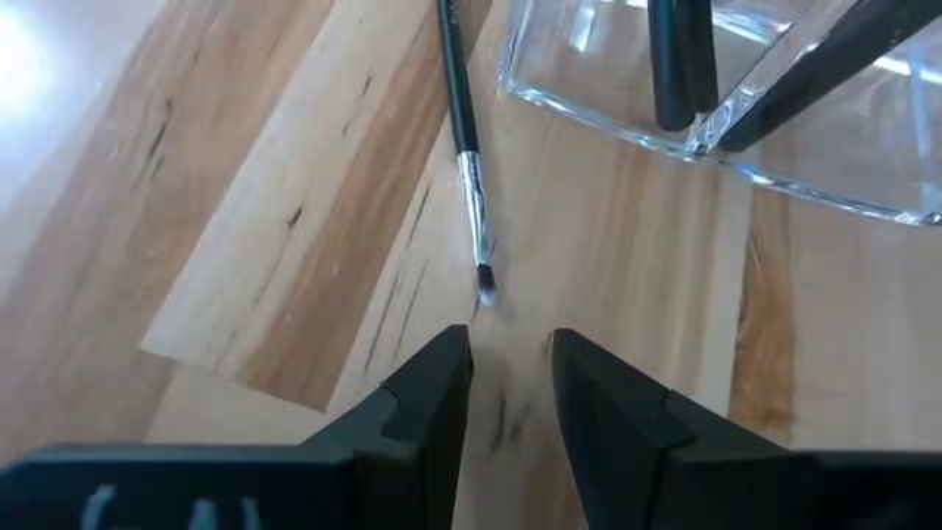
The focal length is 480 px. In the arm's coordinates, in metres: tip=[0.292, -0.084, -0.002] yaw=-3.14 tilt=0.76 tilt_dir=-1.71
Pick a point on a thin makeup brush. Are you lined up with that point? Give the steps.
Thin makeup brush: pixel (452, 56)
Where the gripper would land if lowered straight down: (518, 353)
Offset right in the image ≈ -0.018 m
Offset up in the image ≈ 0.081 m
Image right, in the arm's axes = (cos(yaw), sin(yaw)) = (cos(-3.14), sin(-3.14)) = (-1.000, -0.002)
Image up, in the arm's axes = (-sin(yaw), cos(yaw)) = (0.002, -1.000)
Move = offset right × image right + offset up × image up = -0.018 × (-1.000, -0.002) + 0.081 × (0.002, -1.000) = (0.018, -0.081) m
Target = tip + move = (0.292, -0.084) + (0.018, -0.081) = (0.310, -0.165) m
Length of the move = √(0.018² + (-0.081)²) = 0.083 m
Lined up (within 0.02 m)? 0.083 ≥ 0.02, so no
